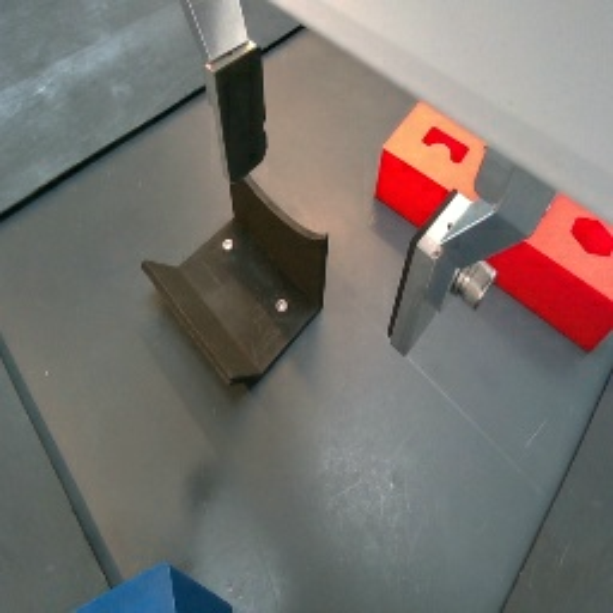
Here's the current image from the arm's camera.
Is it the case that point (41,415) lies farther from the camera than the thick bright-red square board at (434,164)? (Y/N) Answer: N
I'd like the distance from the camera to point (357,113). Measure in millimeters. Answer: 472 mm
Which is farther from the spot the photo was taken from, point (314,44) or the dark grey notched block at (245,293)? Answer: Point (314,44)
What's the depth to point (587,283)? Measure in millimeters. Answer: 299 mm
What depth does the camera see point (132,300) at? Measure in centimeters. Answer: 34.9 cm
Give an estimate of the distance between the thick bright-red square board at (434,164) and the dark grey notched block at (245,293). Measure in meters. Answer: 0.203 m
